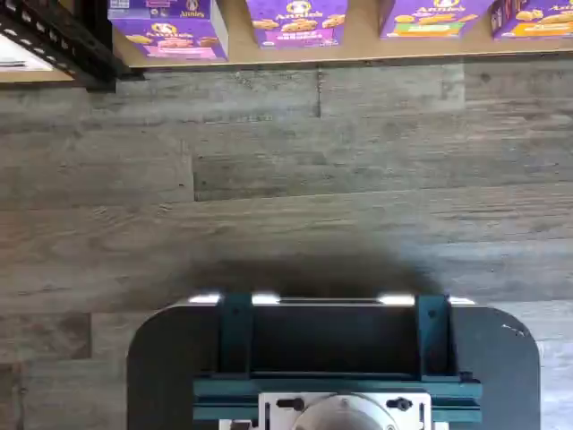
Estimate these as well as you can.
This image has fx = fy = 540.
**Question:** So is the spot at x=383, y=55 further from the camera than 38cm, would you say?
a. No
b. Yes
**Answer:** b

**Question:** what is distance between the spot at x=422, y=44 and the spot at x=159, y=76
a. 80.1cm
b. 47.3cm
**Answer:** b

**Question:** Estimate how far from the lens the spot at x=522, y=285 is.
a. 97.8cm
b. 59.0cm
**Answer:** a

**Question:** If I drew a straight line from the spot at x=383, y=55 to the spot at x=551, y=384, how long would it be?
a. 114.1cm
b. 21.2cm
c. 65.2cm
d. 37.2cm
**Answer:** c

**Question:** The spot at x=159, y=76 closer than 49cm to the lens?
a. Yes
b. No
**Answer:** b

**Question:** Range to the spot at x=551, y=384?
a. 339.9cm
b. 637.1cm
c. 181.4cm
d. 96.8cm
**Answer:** d

